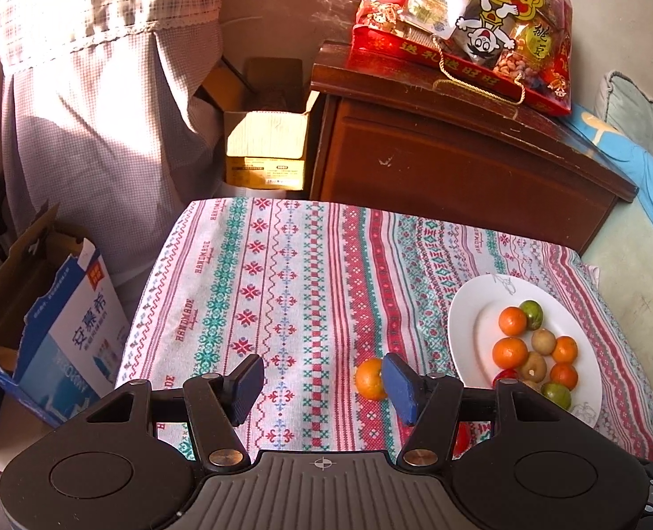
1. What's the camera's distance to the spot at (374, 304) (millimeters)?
297 mm.
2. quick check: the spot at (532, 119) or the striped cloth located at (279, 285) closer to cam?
Looks like the striped cloth located at (279, 285).
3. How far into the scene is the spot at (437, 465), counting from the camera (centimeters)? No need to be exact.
Around 6 cm.
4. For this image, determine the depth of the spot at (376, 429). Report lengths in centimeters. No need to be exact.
21 cm from the camera.
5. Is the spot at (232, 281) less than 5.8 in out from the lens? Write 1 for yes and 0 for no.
0
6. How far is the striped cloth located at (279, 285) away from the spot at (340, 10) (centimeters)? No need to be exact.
Around 62 cm, point to point.
